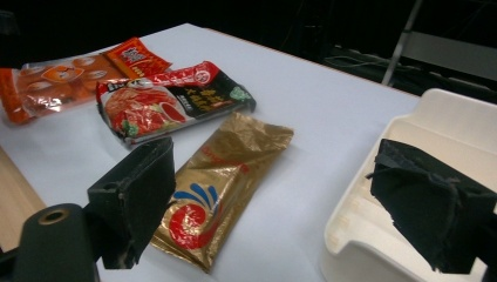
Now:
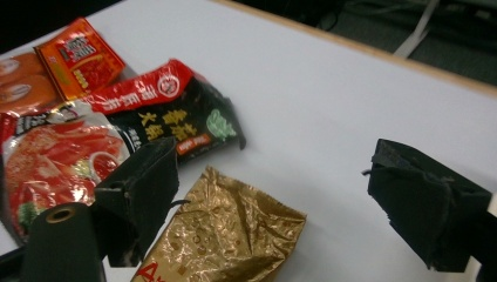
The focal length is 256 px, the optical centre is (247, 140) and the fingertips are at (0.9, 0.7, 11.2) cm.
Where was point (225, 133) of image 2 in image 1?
[243, 97]
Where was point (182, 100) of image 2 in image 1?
[211, 85]
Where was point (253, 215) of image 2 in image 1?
[262, 136]
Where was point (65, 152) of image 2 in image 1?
[144, 99]
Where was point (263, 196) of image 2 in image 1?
[268, 126]
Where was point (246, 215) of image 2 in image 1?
[257, 136]
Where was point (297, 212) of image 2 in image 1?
[288, 130]
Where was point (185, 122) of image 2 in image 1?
[215, 95]
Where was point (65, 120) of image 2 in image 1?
[138, 87]
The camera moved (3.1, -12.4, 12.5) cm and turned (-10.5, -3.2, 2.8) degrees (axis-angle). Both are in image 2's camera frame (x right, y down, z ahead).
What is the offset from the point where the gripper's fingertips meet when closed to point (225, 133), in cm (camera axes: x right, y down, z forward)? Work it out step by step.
Same point in image 1: (243, 97)
Lens distortion: small
With the camera's turn undone = (243, 97) rotated by (10.5, 3.2, -2.8) degrees = (254, 47)
Disparity in y = 47 - 133 = -86 px
Pixels from centre = 47 - 140 = -93 px
Depth = (focal length * move down - pixels from centre * move ahead) / disparity = (256 * (-12.4) - (-93) * 12.5) / (-86) = (-3174.4 - (-1162.5)) / (-86) = -2011.9 / (-86) = 23.4 cm
Right of the camera = (x - centre x) * depth / focal length = (225 - 247) * 23.4 / 256 = -2.0 cm
Down from the camera = (y - centre y) * depth / focal length = (133 - 140) * 23.4 / 256 = -0.6 cm
Offset = (right, down, depth) - fingertips = (-2.0, -0.6, 23.4) - (0.9, 0.7, 11.2) = (-2.9, -1.3, 12.2) cm
Between the fingers? no
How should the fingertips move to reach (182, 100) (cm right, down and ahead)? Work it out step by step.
Same point in image 1: (211, 85)
Lens distortion: small
With the camera's turn undone = (211, 85) rotated by (10.5, 3.2, -2.8) degrees = (220, 36)
Disparity in y = 36 - 100 = -64 px
Pixels from centre = 36 - 140 = -104 px
Depth = (focal length * move down - pixels from centre * move ahead) / disparity = (256 * (-12.4) - (-104) * 12.5) / (-64) = (-3174.4 - (-1300)) / (-64) = -1874.4 / (-64) = 29.3 cm
Right of the camera = (x - centre x) * depth / focal length = (182 - 247) * 29.3 / 256 = -7.4 cm
Down from the camera = (y - centre y) * depth / focal length = (100 - 140) * 29.3 / 256 = -4.6 cm
Offset = (right, down, depth) - fingertips = (-7.4, -4.6, 29.3) - (0.9, 0.7, 11.2) = (-8.3, -5.3, 18.1) cm
Between the fingers? no
